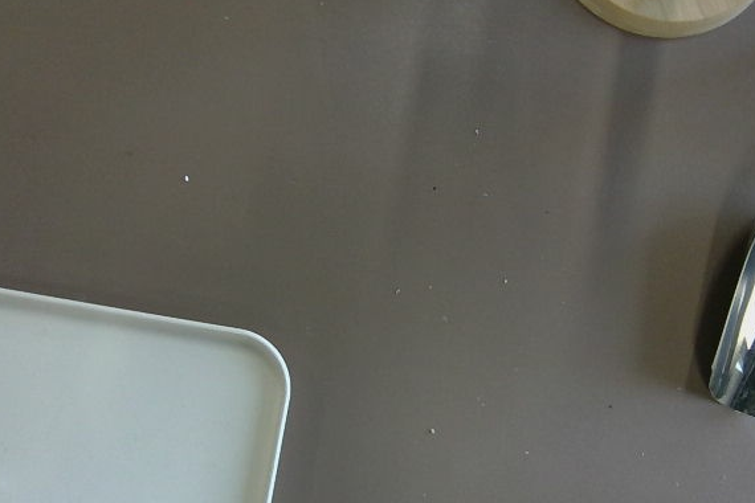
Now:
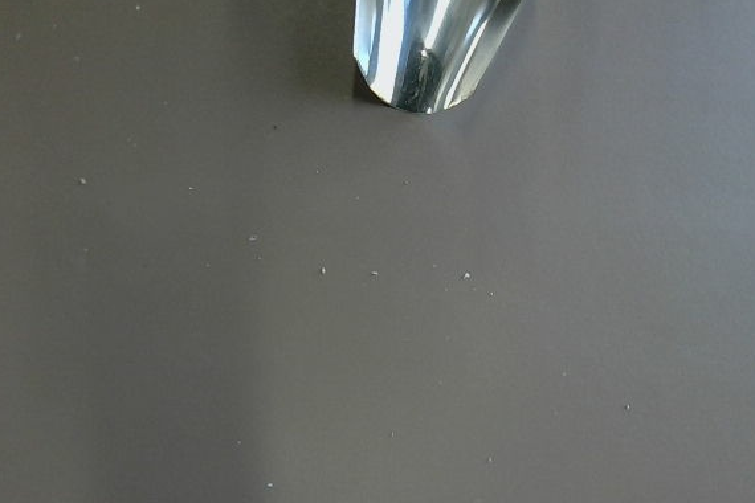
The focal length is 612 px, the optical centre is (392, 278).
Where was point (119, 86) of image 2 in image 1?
[478, 349]
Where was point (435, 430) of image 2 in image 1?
out of view
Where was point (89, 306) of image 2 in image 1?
out of view
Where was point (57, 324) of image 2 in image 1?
out of view
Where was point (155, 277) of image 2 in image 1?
out of view
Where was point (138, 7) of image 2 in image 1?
[505, 280]
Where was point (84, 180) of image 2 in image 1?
[433, 430]
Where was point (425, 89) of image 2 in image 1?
out of view
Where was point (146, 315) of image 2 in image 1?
out of view
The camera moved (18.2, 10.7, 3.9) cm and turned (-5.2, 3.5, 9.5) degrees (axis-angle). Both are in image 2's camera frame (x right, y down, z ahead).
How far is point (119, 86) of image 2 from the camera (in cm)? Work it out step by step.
In image 1: (478, 349)
Lens distortion: small
With the camera's turn undone = (478, 349) rotated by (5.2, -3.5, -9.5) degrees = (446, 281)
Shift in x = 446 - 119 = 327 px
Pixels from centre = 446 - 392 = 54 px
Depth = (focal length * move right - pixels from centre * move ahead) / shift = (612 * 18.2 - 54 * 3.9) / 327 = (11138.4 - 210.6) / 327 = 10927.8 / 327 = 33.4 cm
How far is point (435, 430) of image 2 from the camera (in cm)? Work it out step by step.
In image 1: out of view, so can't triangulate
Estimated depth: about 34.9 cm
